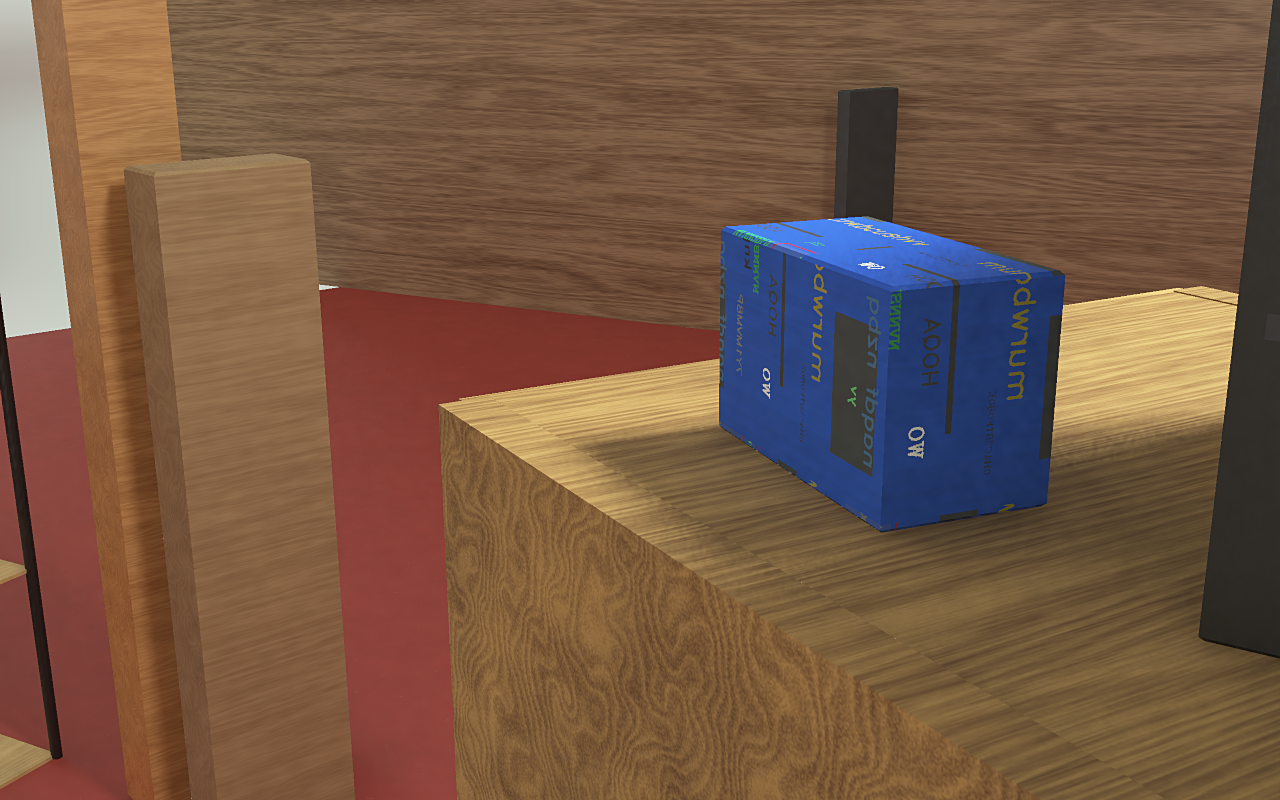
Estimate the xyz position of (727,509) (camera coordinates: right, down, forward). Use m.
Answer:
(0.017, 0.021, 0.270)

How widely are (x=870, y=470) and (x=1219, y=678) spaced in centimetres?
7.3

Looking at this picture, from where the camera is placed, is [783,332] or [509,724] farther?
[509,724]

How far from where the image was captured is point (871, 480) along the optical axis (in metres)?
0.258

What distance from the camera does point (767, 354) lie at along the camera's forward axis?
29.2cm

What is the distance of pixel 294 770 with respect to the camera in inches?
73.04

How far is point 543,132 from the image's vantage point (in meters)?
4.705

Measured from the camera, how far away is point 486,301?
4.988m

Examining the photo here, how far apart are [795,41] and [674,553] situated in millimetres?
4145

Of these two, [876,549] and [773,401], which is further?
[773,401]

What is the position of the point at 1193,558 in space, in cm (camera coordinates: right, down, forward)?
(9.6, 2.8, 24.6)

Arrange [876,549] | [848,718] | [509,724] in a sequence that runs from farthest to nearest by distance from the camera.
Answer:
[509,724] > [876,549] > [848,718]

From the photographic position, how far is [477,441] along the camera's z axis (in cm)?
31.9

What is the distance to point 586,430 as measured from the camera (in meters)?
0.319

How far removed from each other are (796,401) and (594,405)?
6.9 cm

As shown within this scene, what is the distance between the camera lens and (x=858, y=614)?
225 mm

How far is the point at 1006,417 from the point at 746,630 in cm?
6.9

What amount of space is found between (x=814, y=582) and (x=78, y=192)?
63.36 inches

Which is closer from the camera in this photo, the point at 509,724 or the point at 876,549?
the point at 876,549

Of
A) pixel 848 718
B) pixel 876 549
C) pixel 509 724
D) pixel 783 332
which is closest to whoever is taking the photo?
pixel 848 718

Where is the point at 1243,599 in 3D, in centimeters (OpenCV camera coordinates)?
(9.0, 3.0, 21.0)

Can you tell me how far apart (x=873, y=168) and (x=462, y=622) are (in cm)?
389.9

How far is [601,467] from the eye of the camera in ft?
0.960
